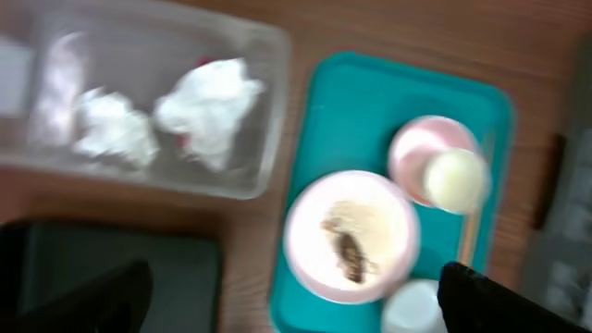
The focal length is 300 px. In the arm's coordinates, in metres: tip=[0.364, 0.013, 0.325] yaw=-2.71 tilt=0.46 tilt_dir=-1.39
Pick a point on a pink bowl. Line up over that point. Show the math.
Pink bowl: pixel (344, 185)
Going straight down, the gripper lands at: (266, 189)
Error right in the image: about 0.109 m
Error up in the image: about 0.007 m
Image right, in the arm's axes = (cos(yaw), sin(yaw)) = (cos(-2.71), sin(-2.71)) = (-0.908, -0.418)
Image up, in the arm's axes = (-sin(yaw), cos(yaw)) = (0.418, -0.908)
Move = error right * image right + error up * image up = 0.109 * (-0.908, -0.418) + 0.007 * (0.418, -0.908) = (-0.096, -0.052) m
Target = tip + move = (0.364, 0.013) + (-0.096, -0.052) = (0.268, -0.039) m
Distance to move = sqrt((-0.096)^2 + (-0.052)^2) = 0.109 m
Lined up before the move (within 0.02 m)? 0.109 >= 0.02, so no
